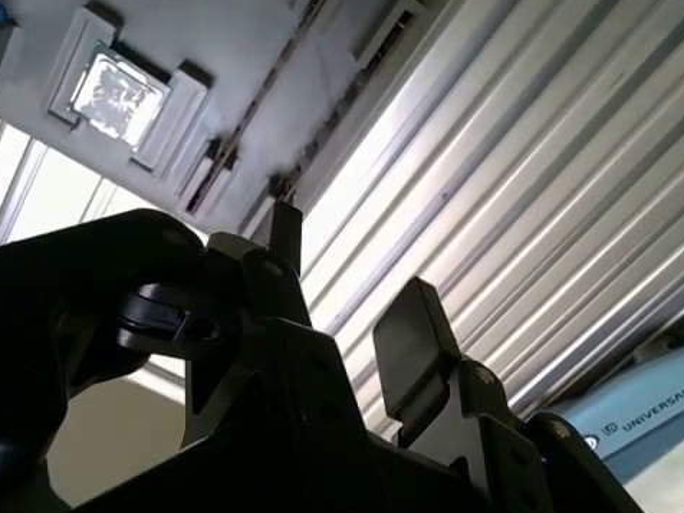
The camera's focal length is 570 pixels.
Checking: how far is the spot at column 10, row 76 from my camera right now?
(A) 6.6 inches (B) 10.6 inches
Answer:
B
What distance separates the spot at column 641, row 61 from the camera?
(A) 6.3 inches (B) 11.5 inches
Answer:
B
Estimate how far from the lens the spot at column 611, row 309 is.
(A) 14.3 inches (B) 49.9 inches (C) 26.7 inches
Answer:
A
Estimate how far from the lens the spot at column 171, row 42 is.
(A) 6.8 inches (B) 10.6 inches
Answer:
B
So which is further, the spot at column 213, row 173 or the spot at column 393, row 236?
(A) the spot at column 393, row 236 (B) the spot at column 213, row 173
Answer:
A
